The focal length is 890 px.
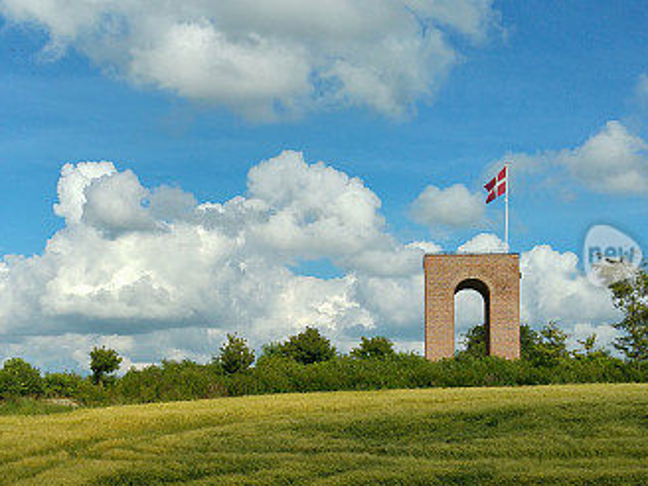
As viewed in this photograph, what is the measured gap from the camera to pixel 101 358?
146ft

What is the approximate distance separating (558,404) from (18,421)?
618 inches

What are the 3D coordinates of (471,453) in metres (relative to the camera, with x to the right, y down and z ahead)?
(2.63, 3.83, 16.51)

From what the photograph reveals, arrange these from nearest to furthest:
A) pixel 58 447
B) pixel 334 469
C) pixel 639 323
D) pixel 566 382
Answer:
pixel 334 469 → pixel 58 447 → pixel 566 382 → pixel 639 323

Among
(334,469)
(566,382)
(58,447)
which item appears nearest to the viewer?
(334,469)

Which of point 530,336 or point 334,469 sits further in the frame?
point 530,336

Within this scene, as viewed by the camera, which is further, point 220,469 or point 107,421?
point 107,421

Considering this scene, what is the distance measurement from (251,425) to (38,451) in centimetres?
501

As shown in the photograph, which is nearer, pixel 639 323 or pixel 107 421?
pixel 107 421

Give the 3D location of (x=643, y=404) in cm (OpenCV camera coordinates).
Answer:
(676, 346, 1986)

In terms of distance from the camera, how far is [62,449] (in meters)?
20.1

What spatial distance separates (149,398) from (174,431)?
1768 cm

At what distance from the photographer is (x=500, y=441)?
1709 centimetres

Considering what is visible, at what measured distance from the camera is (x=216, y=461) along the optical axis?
56.2 feet

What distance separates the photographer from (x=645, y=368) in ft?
119

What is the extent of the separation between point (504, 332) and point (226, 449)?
90.0ft

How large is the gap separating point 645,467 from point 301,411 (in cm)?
1068

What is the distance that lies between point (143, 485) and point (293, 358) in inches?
1163

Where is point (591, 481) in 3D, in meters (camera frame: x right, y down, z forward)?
(4.04, 3.65, 14.07)

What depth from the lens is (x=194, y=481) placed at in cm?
1592

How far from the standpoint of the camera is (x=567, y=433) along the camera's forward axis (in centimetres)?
1749

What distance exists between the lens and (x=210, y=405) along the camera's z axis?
26.8 metres

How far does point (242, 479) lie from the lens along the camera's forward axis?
15.7 metres
